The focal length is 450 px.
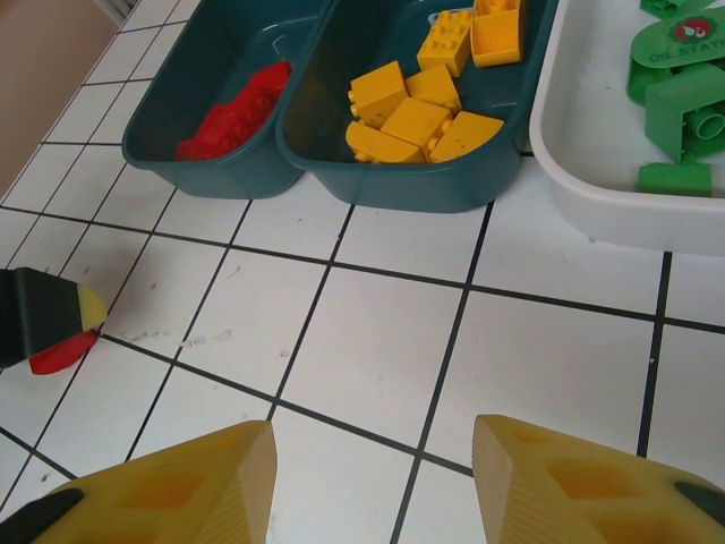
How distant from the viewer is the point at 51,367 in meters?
0.37

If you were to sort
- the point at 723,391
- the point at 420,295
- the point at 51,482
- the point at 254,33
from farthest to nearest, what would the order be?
the point at 254,33 → the point at 51,482 → the point at 420,295 → the point at 723,391

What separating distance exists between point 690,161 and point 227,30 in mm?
422

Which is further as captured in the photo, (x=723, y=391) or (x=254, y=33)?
(x=254, y=33)

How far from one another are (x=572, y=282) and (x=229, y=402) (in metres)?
0.23

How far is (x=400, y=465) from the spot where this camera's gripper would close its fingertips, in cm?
16.4

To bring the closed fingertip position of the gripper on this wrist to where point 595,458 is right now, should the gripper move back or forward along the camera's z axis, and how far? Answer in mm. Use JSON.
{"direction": "back", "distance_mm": 24}

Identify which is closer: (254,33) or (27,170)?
(254,33)

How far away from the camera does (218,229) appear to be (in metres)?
0.38

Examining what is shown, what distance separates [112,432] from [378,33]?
0.38 m

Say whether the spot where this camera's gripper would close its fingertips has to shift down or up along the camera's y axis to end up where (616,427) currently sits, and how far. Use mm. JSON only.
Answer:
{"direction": "down", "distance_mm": 37}

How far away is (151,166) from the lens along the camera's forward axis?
1.122 ft

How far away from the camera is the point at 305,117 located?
31.9 centimetres

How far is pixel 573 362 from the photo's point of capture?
0.756ft

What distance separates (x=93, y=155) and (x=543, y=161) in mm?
513

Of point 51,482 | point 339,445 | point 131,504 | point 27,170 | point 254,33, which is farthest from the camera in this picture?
point 27,170

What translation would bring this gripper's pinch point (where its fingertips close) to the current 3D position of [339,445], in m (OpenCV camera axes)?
(-0.015, 0.064, 0.166)

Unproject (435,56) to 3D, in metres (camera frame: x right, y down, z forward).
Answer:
(0.055, -0.166, 0.334)

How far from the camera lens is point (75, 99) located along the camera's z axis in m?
0.61

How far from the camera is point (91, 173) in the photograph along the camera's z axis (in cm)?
50.4

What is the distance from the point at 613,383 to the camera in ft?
0.72

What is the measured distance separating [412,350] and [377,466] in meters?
0.07

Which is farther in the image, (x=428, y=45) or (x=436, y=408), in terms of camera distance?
(x=428, y=45)

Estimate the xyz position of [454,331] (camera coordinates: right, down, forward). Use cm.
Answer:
(5.4, 3.2, 26.2)

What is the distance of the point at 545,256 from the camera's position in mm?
260

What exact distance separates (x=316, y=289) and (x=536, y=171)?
0.541 ft

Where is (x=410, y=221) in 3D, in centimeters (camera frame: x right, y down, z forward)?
(3.3, -3.8, 30.7)
